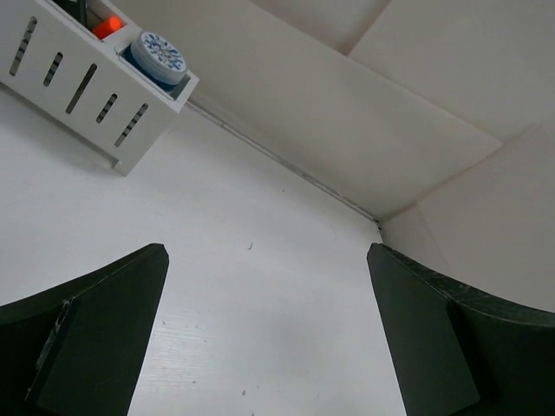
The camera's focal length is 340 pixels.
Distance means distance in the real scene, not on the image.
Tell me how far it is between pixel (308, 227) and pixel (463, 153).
19.6 inches
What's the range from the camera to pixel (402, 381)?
4.4 inches
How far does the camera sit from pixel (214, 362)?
15.8 inches
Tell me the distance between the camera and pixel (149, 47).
15.0 inches
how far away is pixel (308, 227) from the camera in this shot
28.8 inches
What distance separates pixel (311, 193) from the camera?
32.8 inches
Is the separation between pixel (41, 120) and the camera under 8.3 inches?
no
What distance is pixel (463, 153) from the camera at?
35.4 inches
